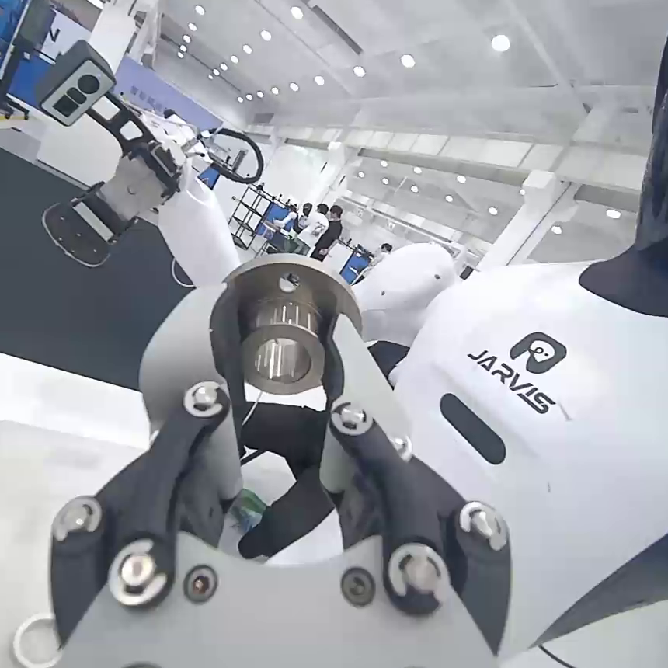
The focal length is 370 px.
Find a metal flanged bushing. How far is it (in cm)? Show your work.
Location: (290, 299)
Edges: (286, 255), (310, 389)
Apparent size = √((310 - 286)² + (389 - 255)²) = 136 px
True size ≈ 5.0 cm
Distance = focal length · true size / apparent size = 370 · 5.0 / 136 = 13.6 cm
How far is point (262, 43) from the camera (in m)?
6.452
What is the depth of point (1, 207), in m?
0.977
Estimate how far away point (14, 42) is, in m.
4.432
